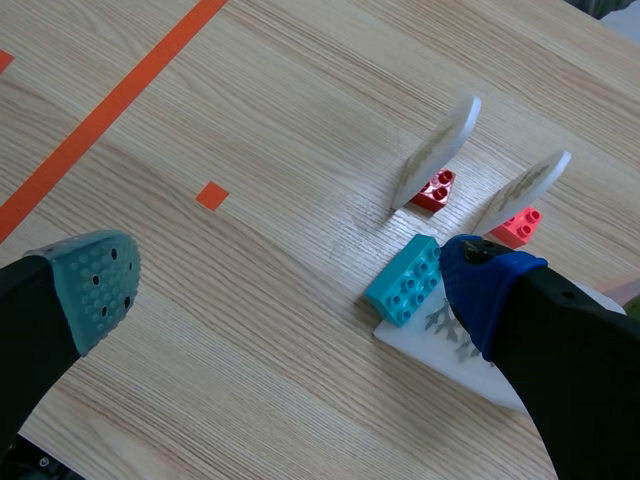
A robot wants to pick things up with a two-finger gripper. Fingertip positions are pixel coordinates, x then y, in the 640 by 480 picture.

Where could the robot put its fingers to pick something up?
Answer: [[514, 174], [548, 196]]

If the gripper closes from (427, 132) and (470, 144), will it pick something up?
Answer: Yes

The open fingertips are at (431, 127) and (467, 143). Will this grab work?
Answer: Yes

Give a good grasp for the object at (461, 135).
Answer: [[425, 132], [469, 152]]

